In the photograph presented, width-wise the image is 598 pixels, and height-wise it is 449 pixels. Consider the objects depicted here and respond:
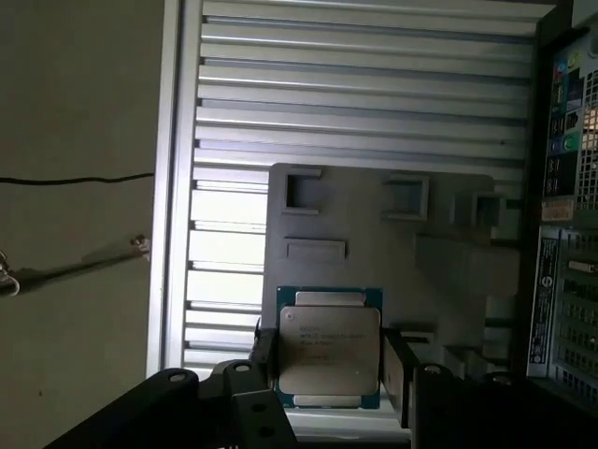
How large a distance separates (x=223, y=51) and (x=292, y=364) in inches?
12.19

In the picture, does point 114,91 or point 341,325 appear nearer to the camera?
point 341,325

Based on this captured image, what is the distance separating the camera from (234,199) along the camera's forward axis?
360 millimetres

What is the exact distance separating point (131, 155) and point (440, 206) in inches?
44.02

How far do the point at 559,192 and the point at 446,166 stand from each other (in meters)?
0.097

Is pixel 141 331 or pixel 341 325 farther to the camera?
pixel 141 331

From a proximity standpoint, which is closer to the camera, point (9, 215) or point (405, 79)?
point (405, 79)

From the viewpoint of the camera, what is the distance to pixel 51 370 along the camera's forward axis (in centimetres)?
123.5

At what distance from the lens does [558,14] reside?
313 millimetres

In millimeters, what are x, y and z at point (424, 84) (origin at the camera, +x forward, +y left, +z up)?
(355, -121, 140)

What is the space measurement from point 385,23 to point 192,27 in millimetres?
186

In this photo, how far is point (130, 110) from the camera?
120.1cm

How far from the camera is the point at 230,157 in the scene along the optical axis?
35.8cm

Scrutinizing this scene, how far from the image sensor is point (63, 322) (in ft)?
4.020

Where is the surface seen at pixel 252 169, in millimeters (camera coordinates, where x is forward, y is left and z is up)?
(358, 46, 57)

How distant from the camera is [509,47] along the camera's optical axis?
353 millimetres

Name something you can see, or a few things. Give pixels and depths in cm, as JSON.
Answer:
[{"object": "cpu", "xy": [329, 341], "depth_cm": 15.6}]

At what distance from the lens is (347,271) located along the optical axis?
35.6cm
